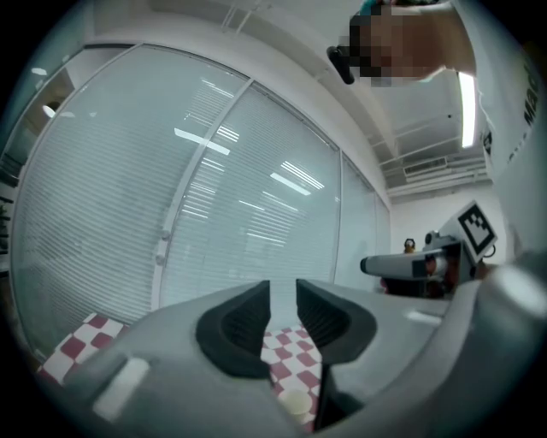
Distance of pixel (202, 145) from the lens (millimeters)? ~556 millimeters
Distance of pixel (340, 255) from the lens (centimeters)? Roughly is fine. ~113 centimeters
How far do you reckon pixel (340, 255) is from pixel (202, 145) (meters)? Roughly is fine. ~1.34 meters
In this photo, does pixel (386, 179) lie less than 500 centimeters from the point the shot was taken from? Yes
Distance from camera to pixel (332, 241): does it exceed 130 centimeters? No
